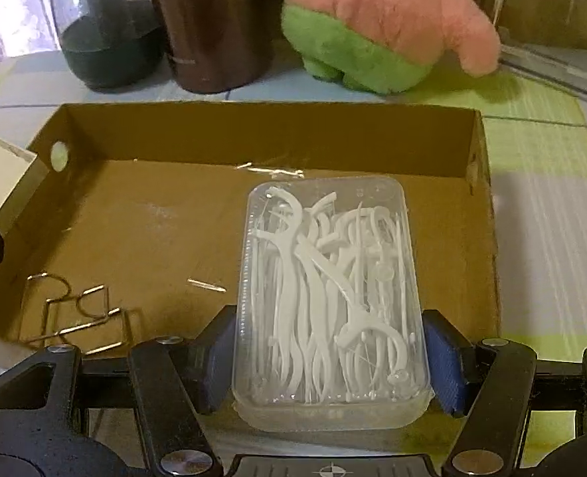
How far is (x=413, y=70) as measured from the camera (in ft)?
1.32

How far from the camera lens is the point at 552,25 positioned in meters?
0.40

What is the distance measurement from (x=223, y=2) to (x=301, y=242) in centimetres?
35.5

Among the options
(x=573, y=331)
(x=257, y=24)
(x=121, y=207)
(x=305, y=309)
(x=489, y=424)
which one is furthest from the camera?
(x=257, y=24)

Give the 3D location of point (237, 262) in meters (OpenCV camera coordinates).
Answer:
(-0.038, 0.016, 0.334)

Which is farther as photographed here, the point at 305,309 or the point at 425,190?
the point at 425,190

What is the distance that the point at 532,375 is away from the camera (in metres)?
0.08

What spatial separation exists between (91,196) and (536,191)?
1.175ft

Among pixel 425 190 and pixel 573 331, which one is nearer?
pixel 573 331

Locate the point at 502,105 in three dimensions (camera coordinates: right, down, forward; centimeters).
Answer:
(19.1, -12.0, 41.6)

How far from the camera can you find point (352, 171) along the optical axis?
377 millimetres

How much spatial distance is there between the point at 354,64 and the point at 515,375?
37.4cm

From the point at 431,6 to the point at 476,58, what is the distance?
6.0cm

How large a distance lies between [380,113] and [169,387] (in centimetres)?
28.9

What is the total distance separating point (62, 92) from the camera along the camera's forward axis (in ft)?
1.70

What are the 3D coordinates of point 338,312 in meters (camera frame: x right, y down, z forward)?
(0.012, 0.020, 0.133)

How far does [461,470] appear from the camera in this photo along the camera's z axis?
57 mm

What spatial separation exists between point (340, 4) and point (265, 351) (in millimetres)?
331

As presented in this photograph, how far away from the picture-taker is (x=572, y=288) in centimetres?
28.7

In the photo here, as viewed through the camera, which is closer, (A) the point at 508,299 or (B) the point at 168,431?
(B) the point at 168,431

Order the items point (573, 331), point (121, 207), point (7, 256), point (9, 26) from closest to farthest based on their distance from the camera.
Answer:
point (573, 331), point (7, 256), point (121, 207), point (9, 26)

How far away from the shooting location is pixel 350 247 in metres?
0.15

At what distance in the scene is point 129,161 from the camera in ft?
1.36
